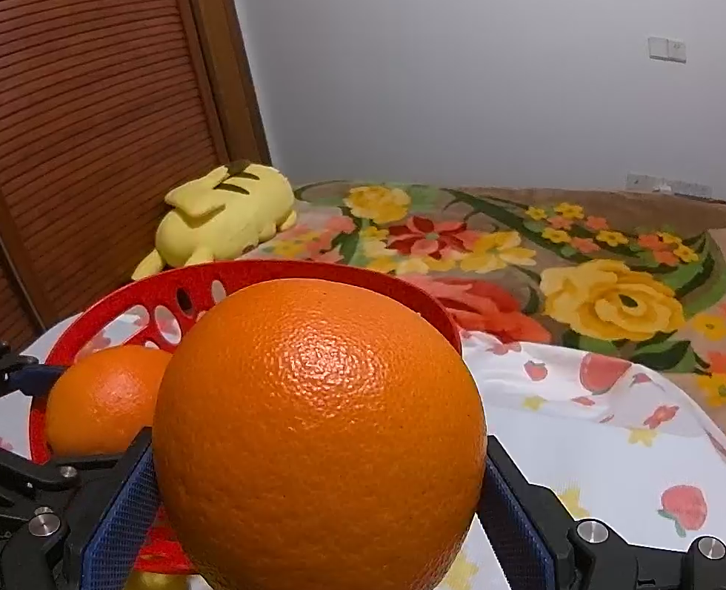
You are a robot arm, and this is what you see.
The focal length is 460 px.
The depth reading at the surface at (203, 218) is 99.8 centimeters.
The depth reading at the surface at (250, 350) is 8.1 centimeters.
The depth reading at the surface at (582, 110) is 167.4 centimeters.
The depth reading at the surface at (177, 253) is 99.0 centimeters.
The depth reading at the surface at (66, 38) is 72.2 centimeters.
